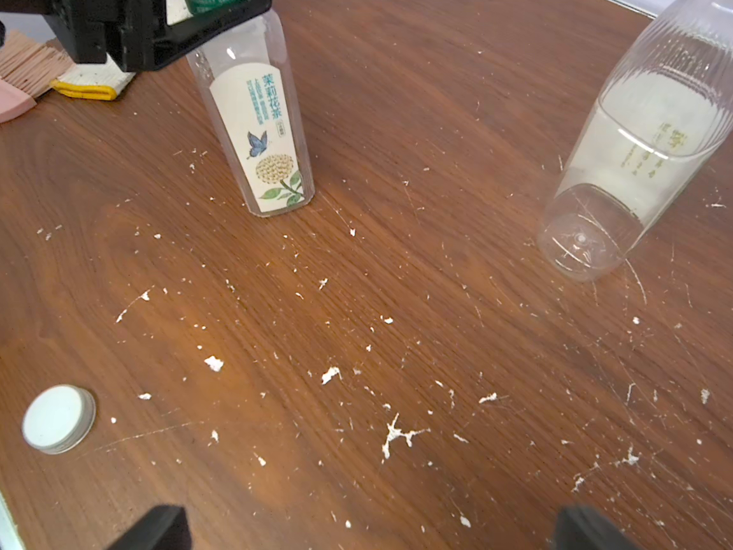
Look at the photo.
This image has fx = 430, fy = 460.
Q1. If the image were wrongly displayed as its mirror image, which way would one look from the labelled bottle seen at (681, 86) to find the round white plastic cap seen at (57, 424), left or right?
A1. Right

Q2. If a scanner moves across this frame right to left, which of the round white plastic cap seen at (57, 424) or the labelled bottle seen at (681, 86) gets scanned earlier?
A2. The labelled bottle

